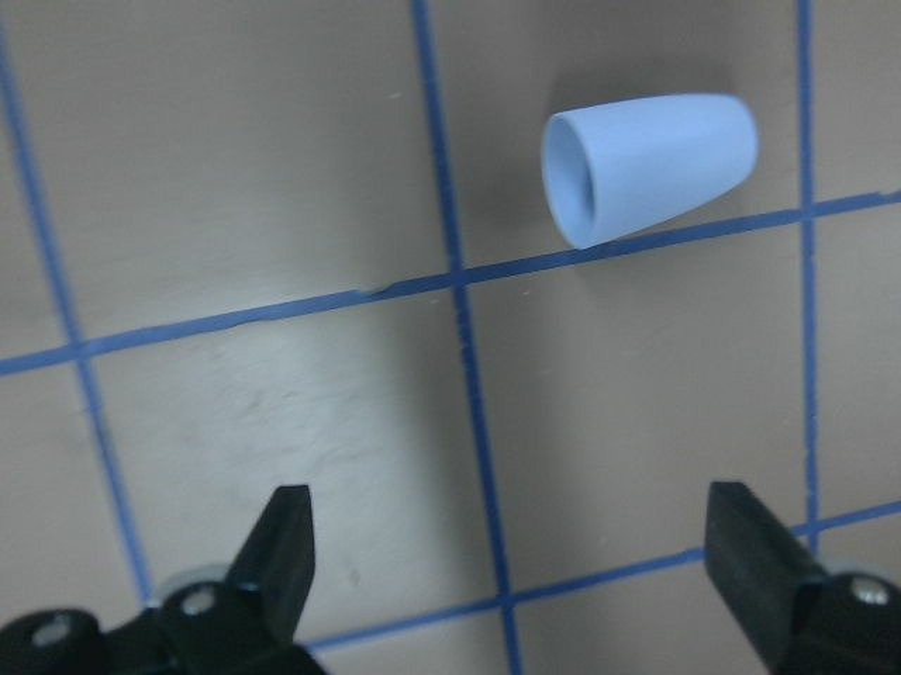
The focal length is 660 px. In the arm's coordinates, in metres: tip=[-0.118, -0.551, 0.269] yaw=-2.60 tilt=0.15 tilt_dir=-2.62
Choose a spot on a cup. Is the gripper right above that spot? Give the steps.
Cup: at (627, 165)
Going straight down, the gripper lands at: (426, 308)
Offset right in the picture ≈ 0.104 m
Offset up in the picture ≈ 0.086 m
Picture right, in the arm's axes = (cos(yaw), sin(yaw)) = (cos(-2.60), sin(-2.60)) = (-0.857, -0.516)
Picture up, in the arm's axes = (-sin(yaw), cos(yaw)) = (0.516, -0.857)
Move = offset right * picture right + offset up * picture up = 0.104 * (-0.857, -0.516) + 0.086 * (0.516, -0.857) = (-0.045, -0.127) m
Goal = tip + move = (-0.118, -0.551) + (-0.045, -0.127) = (-0.163, -0.678) m
Distance to move = sqrt((-0.045)^2 + (-0.127)^2) = 0.135 m
Lined up (within 0.02 m)? 0.135 >= 0.02, so no
